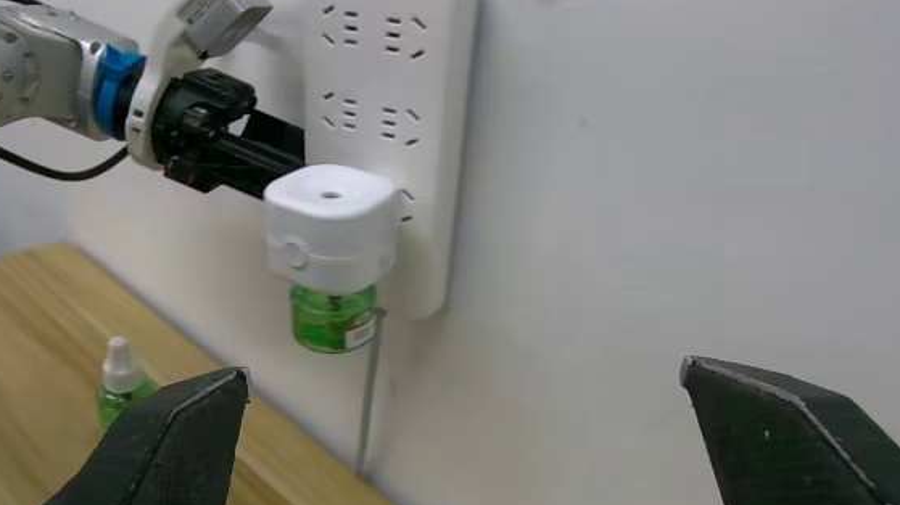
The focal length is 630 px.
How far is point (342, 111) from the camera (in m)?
0.32
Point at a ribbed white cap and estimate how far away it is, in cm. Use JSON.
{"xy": [123, 375], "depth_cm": 46.9}
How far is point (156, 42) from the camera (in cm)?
31.9
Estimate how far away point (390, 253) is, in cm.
31.0
